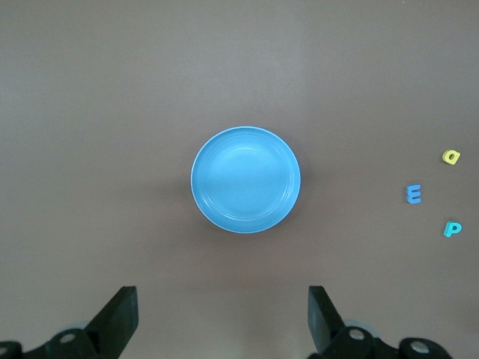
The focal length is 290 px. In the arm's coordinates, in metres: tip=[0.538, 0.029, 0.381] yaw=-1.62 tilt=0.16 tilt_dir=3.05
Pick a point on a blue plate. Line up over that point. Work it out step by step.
Blue plate: pixel (245, 171)
Going straight down, the gripper lands at: (237, 165)
Error right in the image ~ 0.015 m
Error up in the image ~ -0.011 m
Image right, in the arm's axes = (cos(yaw), sin(yaw)) = (cos(-1.62), sin(-1.62)) = (-0.049, -0.999)
Image up, in the arm's axes = (-sin(yaw), cos(yaw)) = (0.999, -0.049)
Move = error right * image right + error up * image up = 0.015 * (-0.049, -0.999) + (-0.011) * (0.999, -0.049) = (-0.012, -0.014) m
New position = tip + move = (0.538, 0.029) + (-0.012, -0.014) = (0.526, 0.015) m
Distance to move = sqrt((-0.012)**2 + (-0.014)**2) = 0.018 m
Lined up before moving (within 0.02 m)? 0.018 < 0.02, so yes
